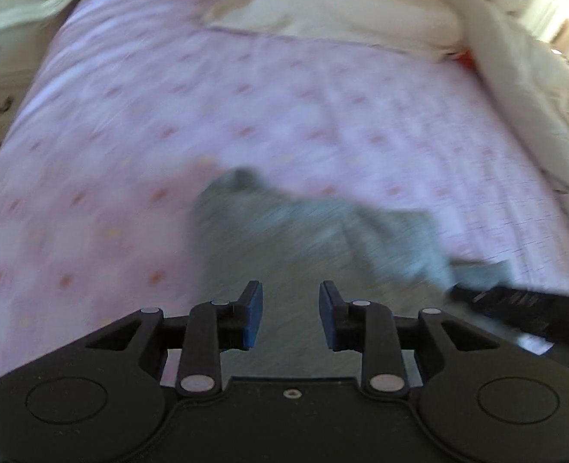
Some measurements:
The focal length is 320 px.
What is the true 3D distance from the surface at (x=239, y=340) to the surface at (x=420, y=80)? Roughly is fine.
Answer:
Around 60 centimeters
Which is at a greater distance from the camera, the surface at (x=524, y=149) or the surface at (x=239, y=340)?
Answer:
The surface at (x=524, y=149)
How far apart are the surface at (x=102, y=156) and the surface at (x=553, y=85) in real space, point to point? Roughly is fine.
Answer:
Around 114 centimeters
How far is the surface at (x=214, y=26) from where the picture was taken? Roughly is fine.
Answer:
Around 44 centimeters
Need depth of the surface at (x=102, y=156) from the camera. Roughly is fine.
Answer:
Around 28 centimeters
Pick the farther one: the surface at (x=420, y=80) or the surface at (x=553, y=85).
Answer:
The surface at (x=553, y=85)
